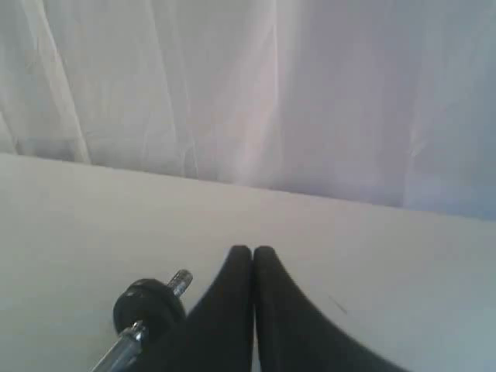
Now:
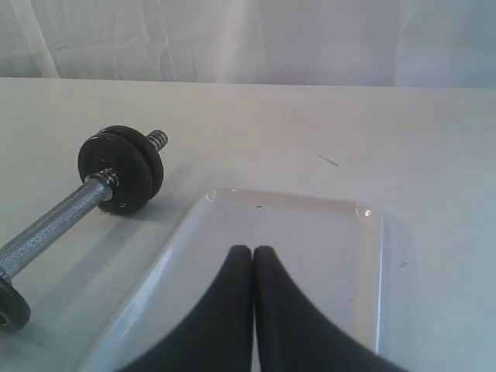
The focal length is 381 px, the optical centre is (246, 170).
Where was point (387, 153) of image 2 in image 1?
[394, 299]
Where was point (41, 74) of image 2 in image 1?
[73, 158]
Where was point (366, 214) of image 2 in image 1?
out of view
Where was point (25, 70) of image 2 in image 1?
[59, 150]
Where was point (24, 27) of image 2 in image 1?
[62, 116]
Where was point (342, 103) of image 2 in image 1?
[354, 224]
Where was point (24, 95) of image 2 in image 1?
[59, 187]
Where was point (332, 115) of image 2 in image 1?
[343, 240]
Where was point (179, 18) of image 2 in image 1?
[205, 125]
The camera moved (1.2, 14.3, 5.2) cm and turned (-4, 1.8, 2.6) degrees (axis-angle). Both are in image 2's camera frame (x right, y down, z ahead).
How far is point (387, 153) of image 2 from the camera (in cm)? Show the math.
In image 1: (394, 299)
Lens distortion: small
Without the rotation = (394, 299) rotated by (4, -1.8, -2.6) degrees = (382, 262)
Disparity in y = 262 - 153 = 109 px
Pixels from centre = 262 - 170 = 92 px
Depth = (focal length · move down - pixels from centre · move ahead) / disparity = (381 · 14.3 - 92 · 5.2) / 109 = (5448.3 - 478.4) / 109 = 4969.9 / 109 = 45.6 cm
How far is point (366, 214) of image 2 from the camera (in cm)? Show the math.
In image 1: out of view, so can't triangulate
Depth ≈ 37.1 cm
